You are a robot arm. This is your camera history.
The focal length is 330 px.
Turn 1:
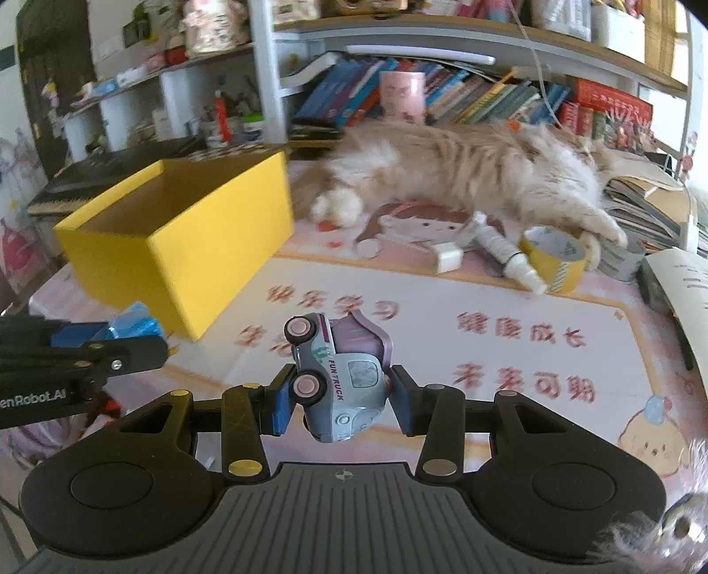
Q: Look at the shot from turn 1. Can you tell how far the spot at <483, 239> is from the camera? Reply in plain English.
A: In camera coordinates, the spot at <483, 239> has a depth of 355 mm.
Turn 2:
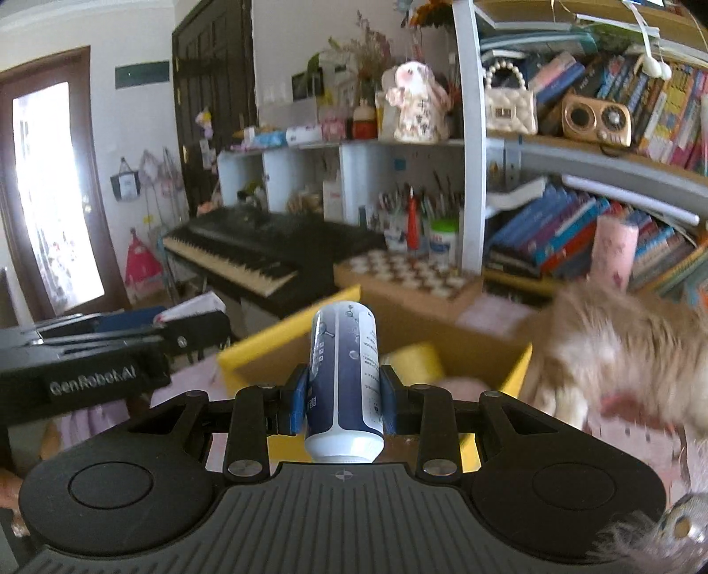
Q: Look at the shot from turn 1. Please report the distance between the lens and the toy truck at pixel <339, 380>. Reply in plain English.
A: In camera coordinates, the toy truck at pixel <339, 380> has a depth of 118 mm.
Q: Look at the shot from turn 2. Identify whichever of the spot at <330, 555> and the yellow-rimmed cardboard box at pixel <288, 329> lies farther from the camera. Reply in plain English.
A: Seen from the camera, of the spot at <330, 555> and the yellow-rimmed cardboard box at pixel <288, 329> the further one is the yellow-rimmed cardboard box at pixel <288, 329>.
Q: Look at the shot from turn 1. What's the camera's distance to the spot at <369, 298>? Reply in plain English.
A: Relative to the camera, the spot at <369, 298> sits at a depth of 330 mm.
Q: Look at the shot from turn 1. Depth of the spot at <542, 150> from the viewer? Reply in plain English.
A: The photo places the spot at <542, 150> at a depth of 413 mm.
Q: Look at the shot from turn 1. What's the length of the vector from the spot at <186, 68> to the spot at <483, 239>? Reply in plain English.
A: A straight line from the spot at <186, 68> to the spot at <483, 239> would be 1011 mm long.
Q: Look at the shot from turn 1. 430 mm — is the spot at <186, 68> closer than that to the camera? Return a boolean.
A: False
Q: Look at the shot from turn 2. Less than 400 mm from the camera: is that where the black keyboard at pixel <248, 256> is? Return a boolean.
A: False
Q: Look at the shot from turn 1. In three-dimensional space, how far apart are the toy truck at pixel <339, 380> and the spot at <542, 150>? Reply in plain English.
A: Measured in 3D, the distance from the toy truck at pixel <339, 380> to the spot at <542, 150> is 502 mm.
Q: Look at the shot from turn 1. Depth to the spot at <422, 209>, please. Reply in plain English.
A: The spot at <422, 209> sits 472 mm from the camera.
